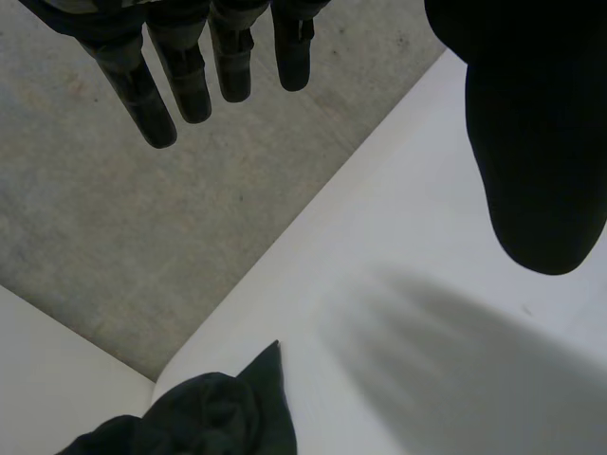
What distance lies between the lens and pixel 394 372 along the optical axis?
24.3cm

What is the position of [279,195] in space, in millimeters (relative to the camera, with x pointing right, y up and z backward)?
(-46, 65, -689)

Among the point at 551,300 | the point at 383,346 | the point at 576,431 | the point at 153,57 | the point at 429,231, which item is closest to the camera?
the point at 576,431

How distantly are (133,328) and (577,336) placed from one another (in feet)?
2.189

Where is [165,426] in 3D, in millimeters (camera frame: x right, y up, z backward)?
(-122, -172, -325)

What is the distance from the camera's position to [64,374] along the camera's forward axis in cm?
53.0

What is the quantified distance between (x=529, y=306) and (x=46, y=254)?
68.3 cm

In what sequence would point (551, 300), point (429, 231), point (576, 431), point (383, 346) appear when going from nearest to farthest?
point (576, 431) < point (551, 300) < point (383, 346) < point (429, 231)

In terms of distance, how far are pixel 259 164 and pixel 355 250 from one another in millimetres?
329

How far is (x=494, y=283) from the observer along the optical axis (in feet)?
0.759

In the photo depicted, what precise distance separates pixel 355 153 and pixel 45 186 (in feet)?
1.726

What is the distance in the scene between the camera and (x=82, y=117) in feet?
1.932

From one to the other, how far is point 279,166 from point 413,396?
1.712ft

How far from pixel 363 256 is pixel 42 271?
548 millimetres

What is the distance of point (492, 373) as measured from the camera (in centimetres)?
19.3

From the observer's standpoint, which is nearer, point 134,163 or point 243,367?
point 243,367

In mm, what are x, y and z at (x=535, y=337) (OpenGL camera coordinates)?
(118, -55, -189)

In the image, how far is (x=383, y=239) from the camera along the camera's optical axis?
1.235 feet

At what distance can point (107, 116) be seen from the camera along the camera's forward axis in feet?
1.961

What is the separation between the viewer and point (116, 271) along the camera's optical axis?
0.641 metres

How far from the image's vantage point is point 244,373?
0.382 meters

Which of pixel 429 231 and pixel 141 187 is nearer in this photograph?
pixel 429 231

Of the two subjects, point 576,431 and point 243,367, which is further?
point 243,367
